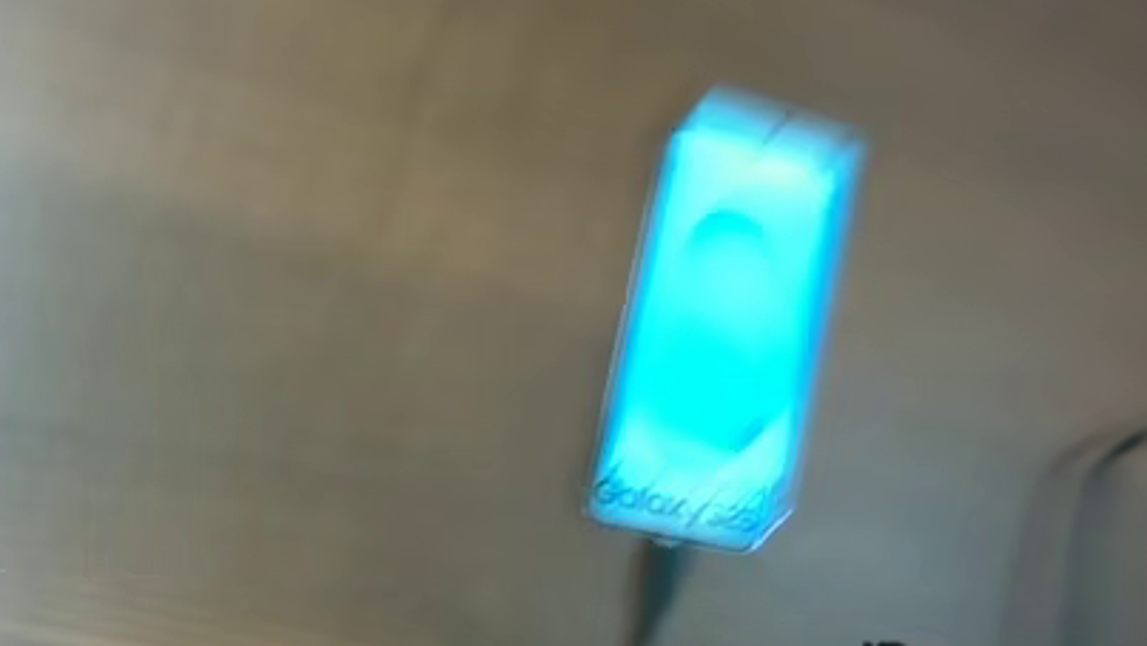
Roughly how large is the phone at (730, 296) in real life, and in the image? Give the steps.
Real size ≈ 16.2 cm
Edge pixels: (682, 538), (769, 102)
Size in the image = √((769 - 682)² + (538 - 102)²) = 445 px
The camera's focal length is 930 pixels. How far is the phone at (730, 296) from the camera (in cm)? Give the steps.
Depth = focal length · real size / size in the image = 930 · 16.2 / 445 = 33.9 cm
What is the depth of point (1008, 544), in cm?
36.3
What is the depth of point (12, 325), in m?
0.281
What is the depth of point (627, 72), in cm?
32.4
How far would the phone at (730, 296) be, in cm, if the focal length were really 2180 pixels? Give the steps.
Depth = focal length · real size / size in the image = 2180 · 16.2 / 445 = 79.4 cm
